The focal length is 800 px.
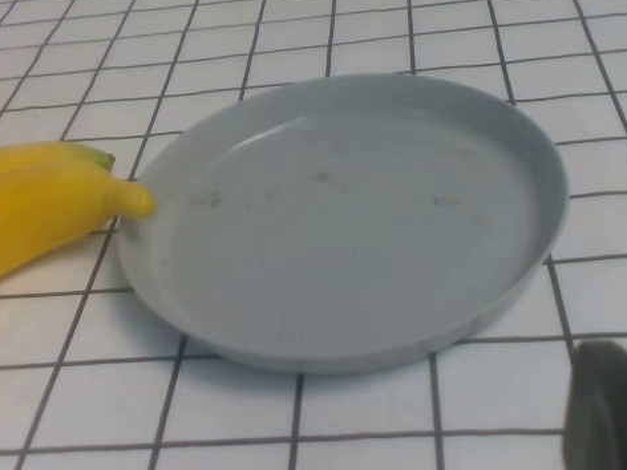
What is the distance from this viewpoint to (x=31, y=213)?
34.6cm

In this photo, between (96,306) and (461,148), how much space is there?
181 mm

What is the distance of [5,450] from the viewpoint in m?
0.294

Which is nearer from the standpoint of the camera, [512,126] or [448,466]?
[448,466]

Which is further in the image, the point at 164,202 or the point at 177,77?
the point at 177,77

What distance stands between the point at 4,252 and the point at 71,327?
4.6 centimetres

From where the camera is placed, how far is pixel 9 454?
0.960ft

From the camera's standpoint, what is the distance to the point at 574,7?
48.0 cm

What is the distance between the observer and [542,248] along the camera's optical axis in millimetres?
308

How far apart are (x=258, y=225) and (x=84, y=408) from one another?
11.0 cm

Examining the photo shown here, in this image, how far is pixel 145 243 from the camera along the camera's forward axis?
0.356 m

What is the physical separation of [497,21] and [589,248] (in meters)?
0.204

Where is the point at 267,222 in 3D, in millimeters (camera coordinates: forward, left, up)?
(363, 21, 6)

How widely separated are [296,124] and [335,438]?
0.627ft

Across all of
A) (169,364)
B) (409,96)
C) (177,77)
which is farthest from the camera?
(177,77)

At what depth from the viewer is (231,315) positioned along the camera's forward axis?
0.323 m

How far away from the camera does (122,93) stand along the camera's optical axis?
486mm

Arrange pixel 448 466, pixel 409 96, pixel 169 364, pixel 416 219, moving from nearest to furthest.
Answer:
pixel 448 466 < pixel 169 364 < pixel 416 219 < pixel 409 96

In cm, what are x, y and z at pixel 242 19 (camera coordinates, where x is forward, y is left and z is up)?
(53.9, 4.7, 14.3)

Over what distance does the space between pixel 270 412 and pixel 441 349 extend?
0.219ft

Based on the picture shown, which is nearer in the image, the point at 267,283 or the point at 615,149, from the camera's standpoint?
the point at 267,283

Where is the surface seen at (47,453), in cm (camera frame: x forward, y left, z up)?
(29.0, 9.5, -7.8)

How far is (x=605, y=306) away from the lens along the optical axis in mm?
300
